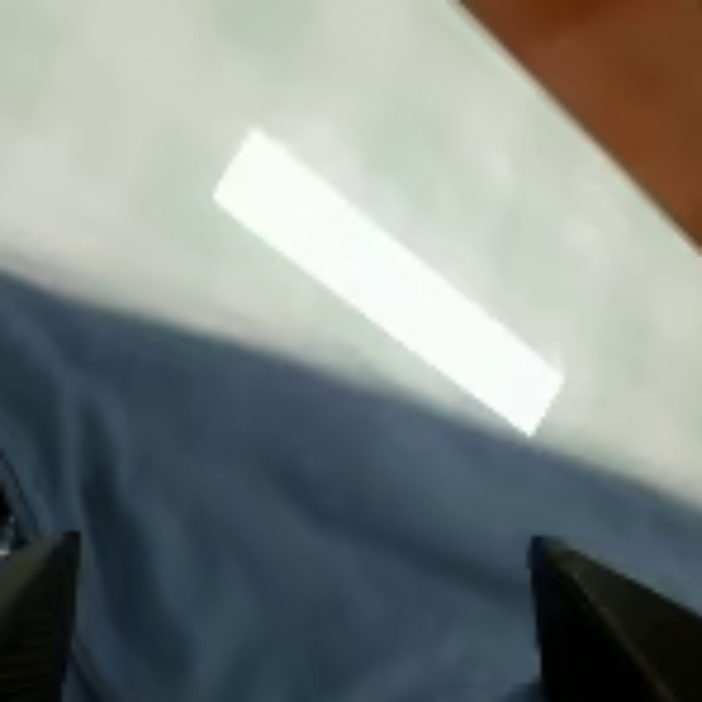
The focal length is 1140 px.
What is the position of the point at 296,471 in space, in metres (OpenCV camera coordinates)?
(-0.018, 0.041, 0.385)

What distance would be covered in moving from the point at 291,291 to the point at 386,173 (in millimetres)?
74

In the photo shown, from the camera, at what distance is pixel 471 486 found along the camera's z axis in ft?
1.459

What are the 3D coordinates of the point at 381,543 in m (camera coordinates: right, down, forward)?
(0.011, 0.069, 0.407)

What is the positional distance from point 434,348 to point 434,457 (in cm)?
4.3

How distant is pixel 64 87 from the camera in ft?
1.155

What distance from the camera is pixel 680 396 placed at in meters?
0.556

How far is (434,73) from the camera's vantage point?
474 millimetres

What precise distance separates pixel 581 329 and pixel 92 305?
0.809 feet

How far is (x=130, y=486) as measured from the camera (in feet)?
1.114

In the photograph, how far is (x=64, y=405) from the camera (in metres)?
0.329

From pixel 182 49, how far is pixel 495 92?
165 mm

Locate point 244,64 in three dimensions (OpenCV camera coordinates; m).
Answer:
(-0.038, -0.101, 0.404)

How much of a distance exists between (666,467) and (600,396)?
0.187 ft

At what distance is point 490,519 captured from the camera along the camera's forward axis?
0.448m

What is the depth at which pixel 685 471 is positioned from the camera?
54.8cm

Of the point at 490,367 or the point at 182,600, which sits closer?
the point at 182,600

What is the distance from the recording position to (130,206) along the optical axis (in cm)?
36.1

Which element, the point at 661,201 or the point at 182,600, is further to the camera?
the point at 661,201

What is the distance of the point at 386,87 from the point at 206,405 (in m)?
0.161

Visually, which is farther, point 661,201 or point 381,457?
point 661,201
